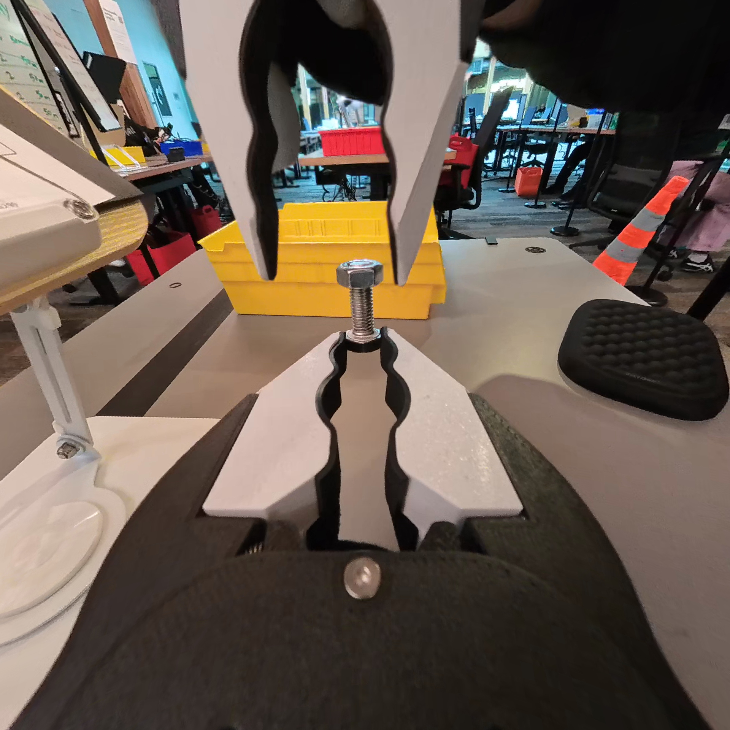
**Question:** Of the point at (261, 542) and the hex nut @ (359, 274), which sits deeper in the scene?
**Answer:** The hex nut @ (359, 274) sits farther back.

**Question:** Of the point at (256, 210) and the point at (614, 32), which sits deeper in the scene?
**Answer:** The point at (614, 32) sits farther back.

**Question:** Of the bolt @ (361, 312) and the point at (195, 697), which sits deeper in the scene?
**Answer:** The bolt @ (361, 312) sits farther back.

**Question:** Of the point at (94, 74) and the point at (288, 302), which sits deeper in the scene?
**Answer:** The point at (94, 74) sits farther back.

**Question:** What depth does the camera see the point at (3, 680) at? Use millimeters.
**Answer:** The camera is 146 millimeters from the point at (3, 680).

**Question:** Work out how far the hex nut @ (359, 274) is from the point at (261, 542). Use millimeters.
**Answer:** 90 millimeters

